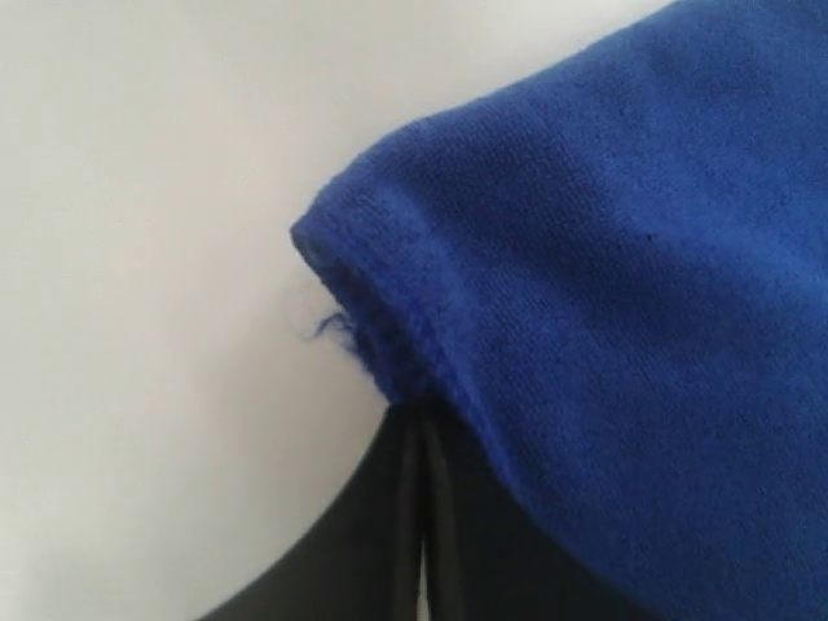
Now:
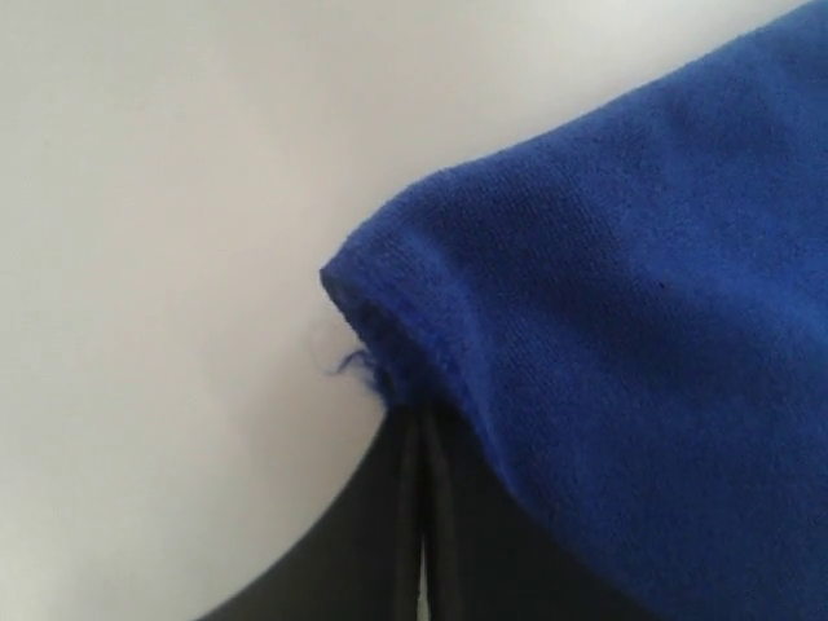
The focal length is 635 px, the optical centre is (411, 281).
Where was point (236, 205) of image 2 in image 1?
[202, 161]
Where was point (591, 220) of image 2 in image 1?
[581, 172]
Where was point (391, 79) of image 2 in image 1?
[367, 25]
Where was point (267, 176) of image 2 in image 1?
[235, 130]
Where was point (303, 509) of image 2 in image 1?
[281, 479]
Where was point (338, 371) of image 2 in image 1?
[315, 335]
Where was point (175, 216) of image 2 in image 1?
[136, 173]
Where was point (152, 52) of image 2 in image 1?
out of view
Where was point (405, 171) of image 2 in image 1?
[383, 124]
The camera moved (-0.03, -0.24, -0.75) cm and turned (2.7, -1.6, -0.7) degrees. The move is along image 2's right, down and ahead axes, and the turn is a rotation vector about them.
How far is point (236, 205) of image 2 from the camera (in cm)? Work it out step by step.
In image 1: (202, 161)
Lens distortion: small
With the camera's turn undone = (202, 161) rotated by (-2.7, 1.6, 0.7) degrees = (224, 190)
Shift in y = 190 - 205 = -15 px
Pixels from centre = 190 - 281 = -91 px
Depth = (focal length · move down - pixels from centre · move ahead) / shift = (635 · (-0.24) - (-91) · (-0.75)) / (-15) = (-152.4 - 68.25) / (-15) = -220.65 / (-15) = 14.7 cm
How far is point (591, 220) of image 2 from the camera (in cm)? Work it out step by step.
In image 1: (581, 172)
Lens distortion: small
With the camera's turn undone = (581, 172) rotated by (-2.7, 1.6, 0.7) degrees = (600, 204)
Shift in y = 204 - 220 = -16 px
Pixels from centre = 204 - 281 = -77 px
Depth = (focal length · move down - pixels from centre · move ahead) / shift = (635 · (-0.24) - (-77) · (-0.75)) / (-16) = (-152.4 - 57.75) / (-16) = -210.15 / (-16) = 13.1 cm
